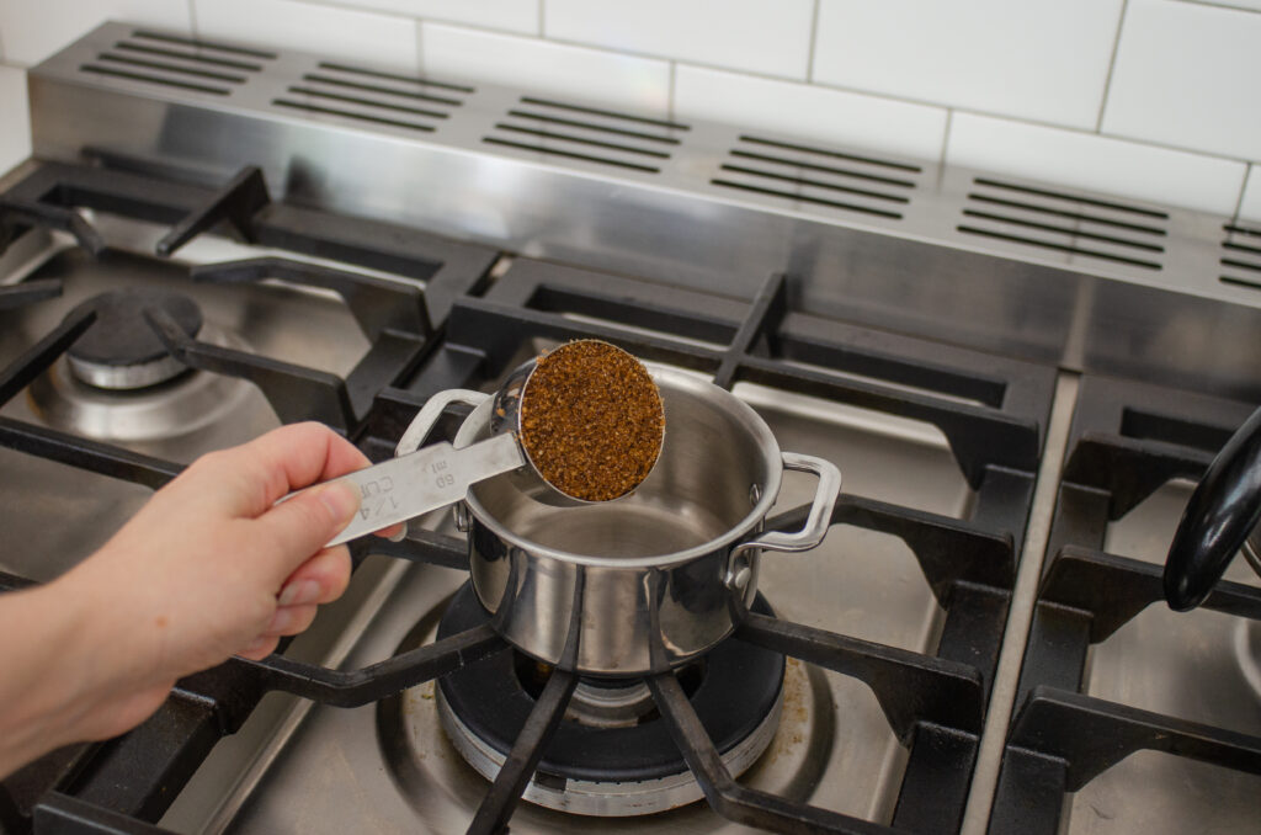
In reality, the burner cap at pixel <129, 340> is 65 mm wide.
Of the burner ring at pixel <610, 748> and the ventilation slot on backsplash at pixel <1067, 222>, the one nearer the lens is the burner ring.
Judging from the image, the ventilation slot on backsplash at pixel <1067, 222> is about 96 mm long.
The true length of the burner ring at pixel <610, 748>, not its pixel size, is 127 mm.
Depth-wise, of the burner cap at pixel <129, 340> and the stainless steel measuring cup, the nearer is the stainless steel measuring cup.
